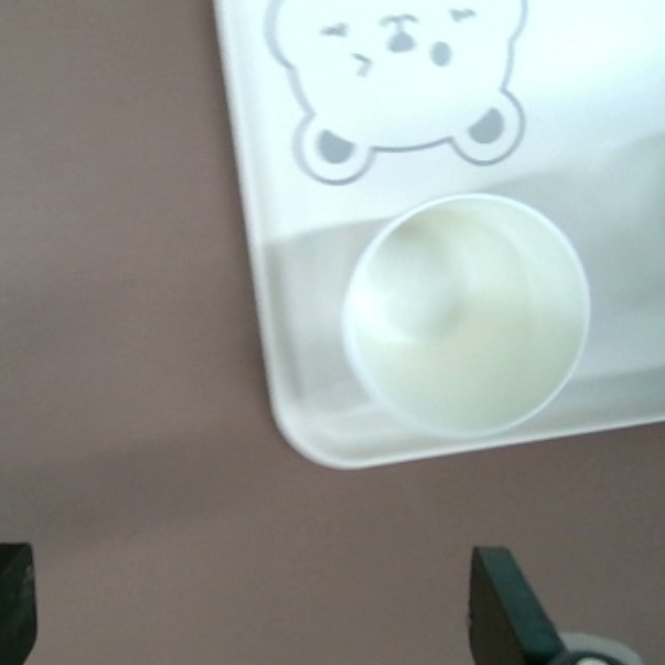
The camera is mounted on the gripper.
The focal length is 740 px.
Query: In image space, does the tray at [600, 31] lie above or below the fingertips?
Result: Above.
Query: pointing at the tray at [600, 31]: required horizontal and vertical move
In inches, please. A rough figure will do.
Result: Right 5 in, up 6 in.
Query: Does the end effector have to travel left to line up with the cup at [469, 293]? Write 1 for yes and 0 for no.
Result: 0
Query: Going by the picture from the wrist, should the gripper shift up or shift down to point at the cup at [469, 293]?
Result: Up.
